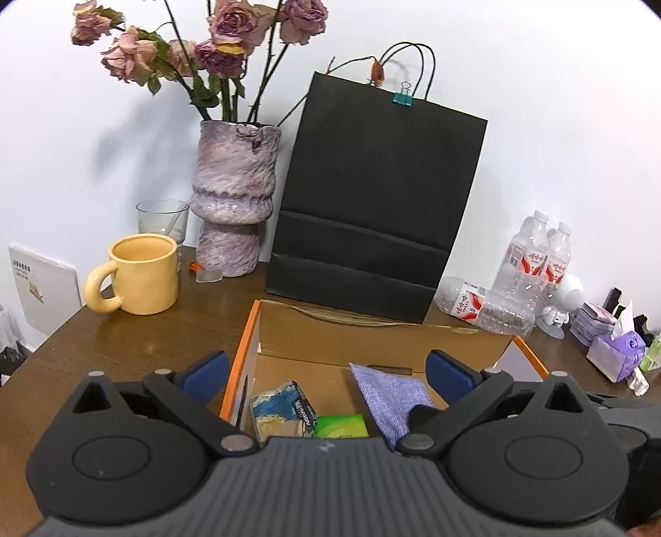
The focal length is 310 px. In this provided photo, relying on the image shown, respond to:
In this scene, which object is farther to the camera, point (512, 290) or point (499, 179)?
point (512, 290)

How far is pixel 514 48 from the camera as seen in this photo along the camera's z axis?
37.0 centimetres

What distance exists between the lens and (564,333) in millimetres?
556

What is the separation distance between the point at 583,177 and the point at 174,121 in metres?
0.83

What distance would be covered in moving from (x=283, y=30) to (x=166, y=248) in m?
0.32

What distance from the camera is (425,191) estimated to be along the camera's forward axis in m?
0.40

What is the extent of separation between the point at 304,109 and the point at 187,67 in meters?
0.18

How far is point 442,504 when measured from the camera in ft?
0.13

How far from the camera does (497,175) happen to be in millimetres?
484

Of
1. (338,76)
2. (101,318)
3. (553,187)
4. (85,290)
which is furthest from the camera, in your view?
(553,187)

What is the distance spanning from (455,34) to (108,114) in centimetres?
70.3

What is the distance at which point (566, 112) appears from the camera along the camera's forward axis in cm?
40.6

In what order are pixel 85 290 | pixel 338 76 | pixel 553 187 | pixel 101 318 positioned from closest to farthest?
pixel 85 290 < pixel 101 318 < pixel 338 76 < pixel 553 187

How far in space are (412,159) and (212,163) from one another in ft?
0.90

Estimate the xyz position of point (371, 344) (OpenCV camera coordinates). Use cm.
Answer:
(4.8, 7.5, 33.8)

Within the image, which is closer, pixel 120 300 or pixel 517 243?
pixel 120 300

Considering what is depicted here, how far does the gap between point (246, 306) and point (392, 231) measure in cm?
23.2

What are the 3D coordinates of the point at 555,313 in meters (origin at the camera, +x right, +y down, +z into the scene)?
(0.490, 0.078, 0.535)

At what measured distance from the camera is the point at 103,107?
0.46m

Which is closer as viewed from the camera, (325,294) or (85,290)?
(85,290)

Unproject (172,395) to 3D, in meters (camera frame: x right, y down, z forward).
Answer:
(-0.045, 0.034, 0.076)

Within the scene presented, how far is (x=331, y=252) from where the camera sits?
442 mm

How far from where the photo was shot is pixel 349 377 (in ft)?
1.09
